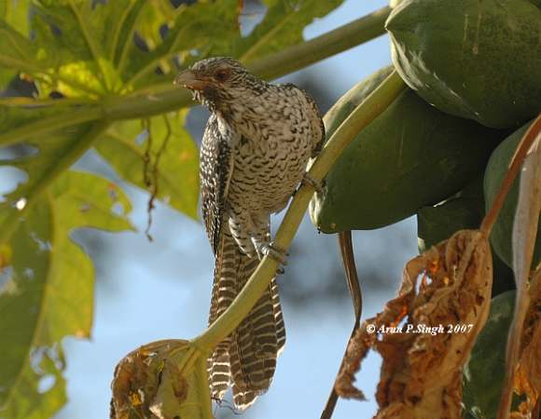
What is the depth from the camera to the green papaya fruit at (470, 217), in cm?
1139.6
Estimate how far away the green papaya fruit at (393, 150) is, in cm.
1142.5
